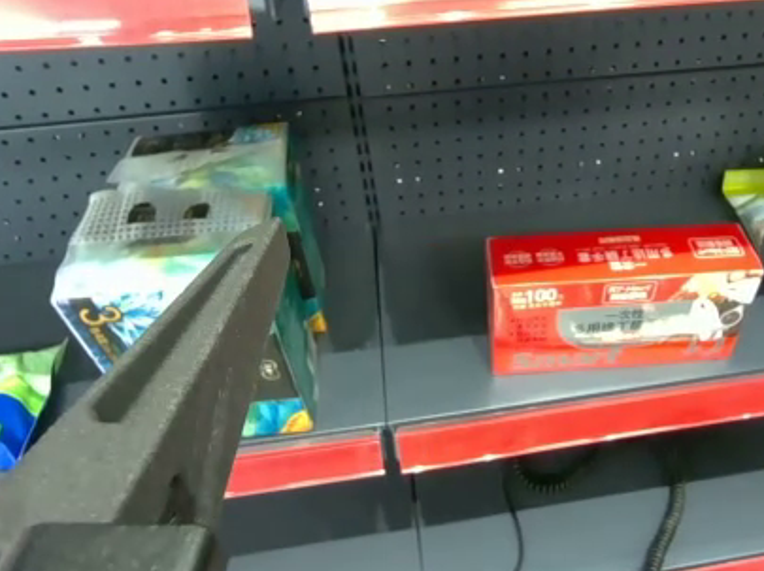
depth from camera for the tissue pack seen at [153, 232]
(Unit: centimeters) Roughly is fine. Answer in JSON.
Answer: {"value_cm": 45}
